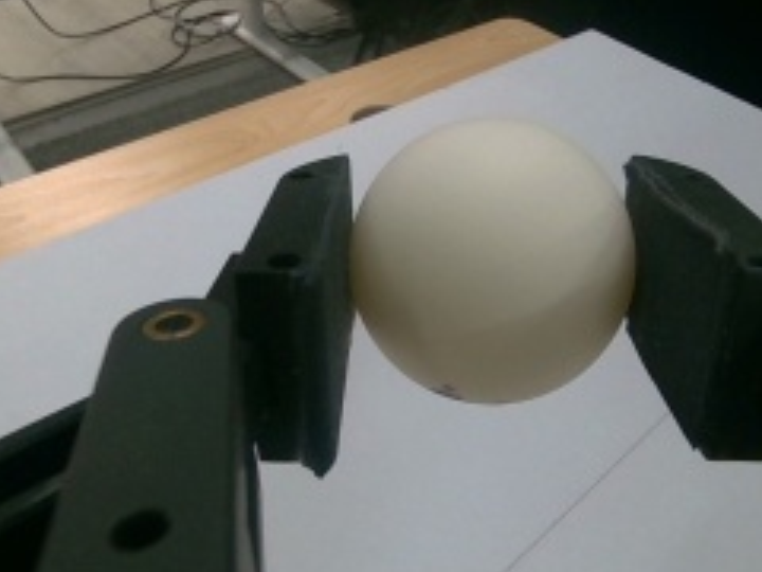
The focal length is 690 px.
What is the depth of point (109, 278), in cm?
36.7
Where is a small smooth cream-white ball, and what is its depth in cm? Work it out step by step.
Pixel: (493, 249)
Opposite edges: (493, 119), (493, 401)
Size in the image = 401 - 119 = 282 px
Real size ≈ 4.2 cm
Distance = focal length × real size / size in the image = 690 × 4.2 / 282 = 10.3 cm
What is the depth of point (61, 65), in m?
1.886
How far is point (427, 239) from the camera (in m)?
0.096
